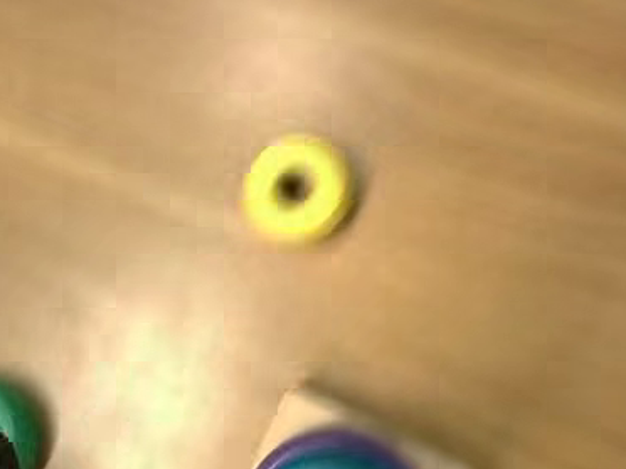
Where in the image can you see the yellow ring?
(300,187)

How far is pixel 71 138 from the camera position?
33.1cm

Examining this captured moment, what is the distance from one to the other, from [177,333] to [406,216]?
4.75 inches

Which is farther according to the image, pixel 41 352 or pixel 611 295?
pixel 41 352

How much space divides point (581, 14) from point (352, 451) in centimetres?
22.4

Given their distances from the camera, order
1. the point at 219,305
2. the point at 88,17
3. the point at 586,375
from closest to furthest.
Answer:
the point at 586,375 < the point at 219,305 < the point at 88,17

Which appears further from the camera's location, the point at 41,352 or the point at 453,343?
the point at 41,352

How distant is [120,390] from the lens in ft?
1.017

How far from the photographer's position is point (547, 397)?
11.13 inches

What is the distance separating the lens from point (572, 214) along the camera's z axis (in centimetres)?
29.2

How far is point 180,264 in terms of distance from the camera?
1.031 feet

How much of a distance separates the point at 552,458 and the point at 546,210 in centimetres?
10.8

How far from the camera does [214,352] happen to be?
0.306 m

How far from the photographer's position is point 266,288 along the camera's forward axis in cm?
30.7

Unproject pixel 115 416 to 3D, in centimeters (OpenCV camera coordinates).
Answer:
(-9.3, 8.6, 30.9)

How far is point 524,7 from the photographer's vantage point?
0.307 metres

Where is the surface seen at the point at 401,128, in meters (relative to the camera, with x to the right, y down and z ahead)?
(0.042, -0.050, 0.308)

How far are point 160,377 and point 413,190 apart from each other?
0.147m
